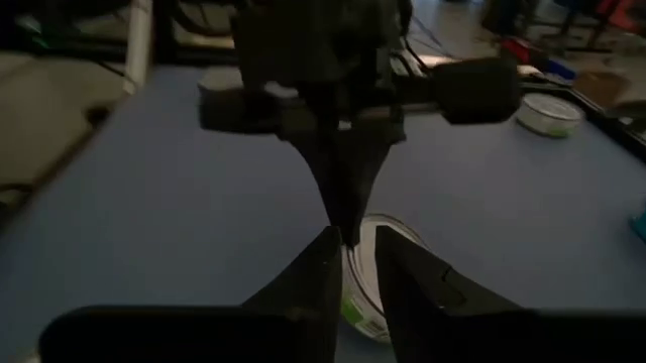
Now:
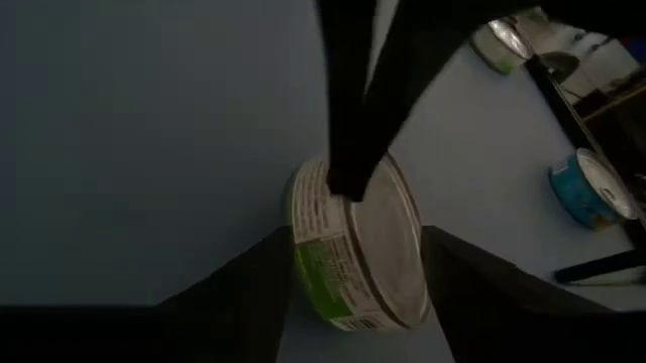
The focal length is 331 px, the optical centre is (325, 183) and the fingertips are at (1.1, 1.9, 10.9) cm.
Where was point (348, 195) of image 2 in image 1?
[346, 243]
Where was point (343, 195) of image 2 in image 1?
[345, 244]
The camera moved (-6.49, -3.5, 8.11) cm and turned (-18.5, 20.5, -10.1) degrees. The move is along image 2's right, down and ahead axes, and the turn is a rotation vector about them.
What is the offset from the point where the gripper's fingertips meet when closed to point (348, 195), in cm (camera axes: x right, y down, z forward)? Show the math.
Match in image 1: (346, 243)
Lens distortion: small
Without the rotation = (346, 243) rotated by (18.5, -20.5, 10.1) degrees = (223, 127)
Shift in x = 223 − 348 = -125 px
Pixels from centre = 223 − 325 = -102 px
Depth = (focal length × move right − pixels from centre × move ahead) ÷ shift = (331 × (-6.49) − (-102) × 8.11) ÷ (-125) = (-2148.19 − (-827.22)) ÷ (-125) = -1320.97 ÷ (-125) = 10.6 cm
Right of the camera = (x − centre x) × depth ÷ focal length = (348 − 325) × 10.6 ÷ 331 = 0.7 cm
Down from the camera = (y − centre y) × depth ÷ focal length = (195 − 183) × 10.6 ÷ 331 = 0.4 cm
From the fingertips = (right, down, depth) − fingertips = (0.7, 0.4, 10.6) − (1.1, 1.9, 10.9) = (-0.4, -1.5, -0.3) cm
Between the fingers? maybe
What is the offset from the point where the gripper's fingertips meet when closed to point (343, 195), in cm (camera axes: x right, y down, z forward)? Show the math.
Match in image 1: (345, 244)
Lens distortion: small
Without the rotation = (345, 244) rotated by (18.5, -20.5, 10.1) degrees = (221, 128)
Shift in x = 221 − 343 = -122 px
Pixels from centre = 221 − 325 = -104 px
Depth = (focal length × move right − pixels from centre × move ahead) ÷ shift = (331 × (-6.49) − (-104) × 8.11) ÷ (-122) = (-2148.19 − (-843.44)) ÷ (-122) = -1304.75 ÷ (-122) = 10.7 cm
Right of the camera = (x − centre x) × depth ÷ focal length = (343 − 325) × 10.7 ÷ 331 = 0.6 cm
Down from the camera = (y − centre y) × depth ÷ focal length = (195 − 183) × 10.7 ÷ 331 = 0.4 cm
From the fingertips = (right, down, depth) − fingertips = (0.6, 0.4, 10.7) − (1.1, 1.9, 10.9) = (-0.5, -1.5, -0.2) cm
Between the fingers? maybe
